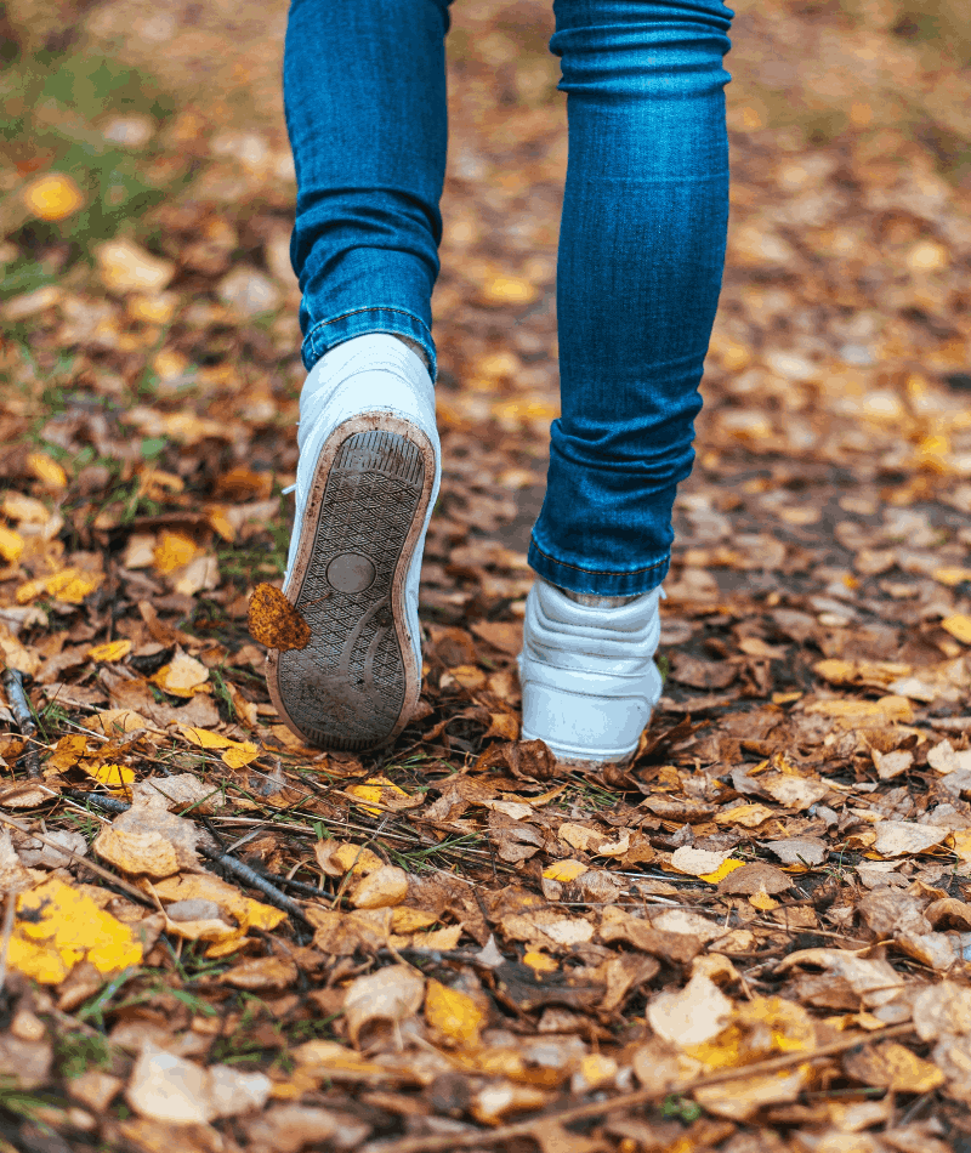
how far is the rubber sole tread at pixel (355, 597) from the brown dry leaf at pixel (192, 1089) in real life
Give it in m. Digits only.
0.345

Hey, how wide's the white sneaker at pixel (358, 544) in m? Digits only.
0.087

Which object is physically larger, the brown dry leaf at pixel (192, 1089) or the white sneaker at pixel (358, 544)?
white sneaker

how long is the thing, the jeans cuff at pixel (597, 575)
Give it in m. Digits only.
0.094

